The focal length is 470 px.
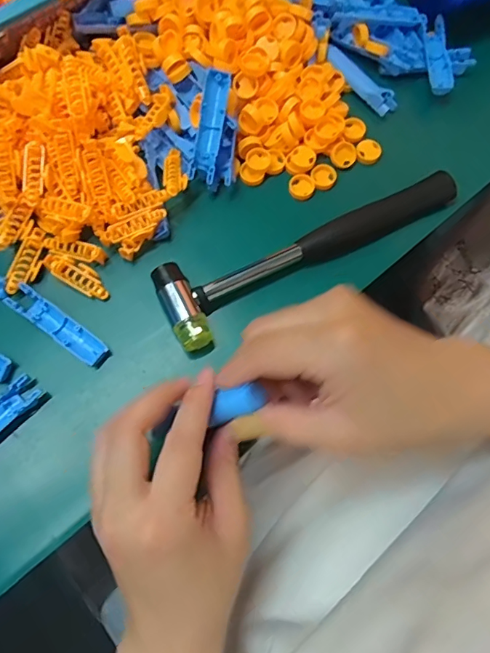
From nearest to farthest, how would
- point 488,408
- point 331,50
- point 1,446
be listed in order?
point 488,408 → point 1,446 → point 331,50

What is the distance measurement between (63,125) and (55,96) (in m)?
0.022

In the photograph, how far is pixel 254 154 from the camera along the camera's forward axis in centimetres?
36.5

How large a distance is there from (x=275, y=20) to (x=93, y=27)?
142 mm

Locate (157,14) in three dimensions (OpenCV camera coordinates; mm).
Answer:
(-68, -242, 363)

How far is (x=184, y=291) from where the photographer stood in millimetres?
324

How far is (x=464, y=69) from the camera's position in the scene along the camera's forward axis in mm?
395

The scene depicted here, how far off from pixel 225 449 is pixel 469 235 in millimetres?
467

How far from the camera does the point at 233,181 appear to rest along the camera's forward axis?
1.166ft

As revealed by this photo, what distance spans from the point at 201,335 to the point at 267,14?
26.1 cm

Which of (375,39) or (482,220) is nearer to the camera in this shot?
(375,39)

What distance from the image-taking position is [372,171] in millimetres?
383

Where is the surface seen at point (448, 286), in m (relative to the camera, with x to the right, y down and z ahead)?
(0.297, -0.059, 0.683)

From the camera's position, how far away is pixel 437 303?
0.731 metres

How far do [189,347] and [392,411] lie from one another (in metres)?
0.149

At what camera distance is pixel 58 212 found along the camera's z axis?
0.333m

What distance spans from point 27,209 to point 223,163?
147 millimetres

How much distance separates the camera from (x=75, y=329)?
325mm

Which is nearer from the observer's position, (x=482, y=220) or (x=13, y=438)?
(x=13, y=438)

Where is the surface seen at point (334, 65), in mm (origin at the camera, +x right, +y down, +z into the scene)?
(76, -220, 394)

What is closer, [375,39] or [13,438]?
[13,438]

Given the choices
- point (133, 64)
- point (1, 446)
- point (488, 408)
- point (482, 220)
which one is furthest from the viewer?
point (482, 220)

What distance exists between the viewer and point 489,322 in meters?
0.693
